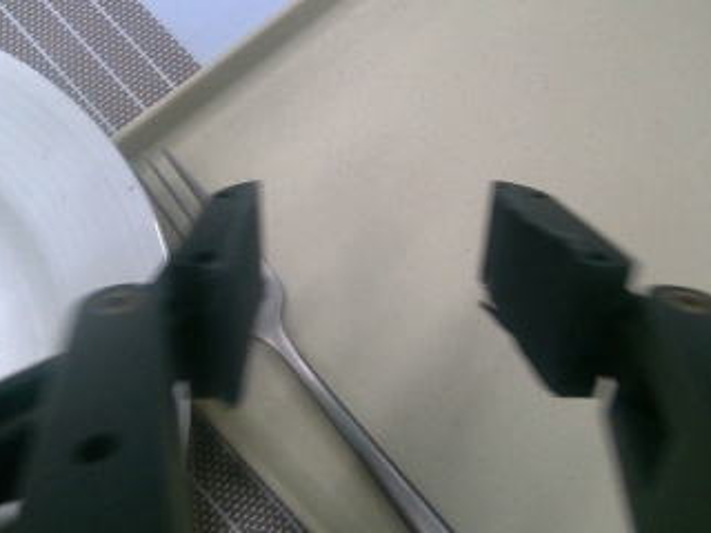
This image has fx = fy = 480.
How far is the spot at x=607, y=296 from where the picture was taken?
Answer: 8.2 cm
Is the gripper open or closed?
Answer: open
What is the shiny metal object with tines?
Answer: a fork
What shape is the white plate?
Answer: round
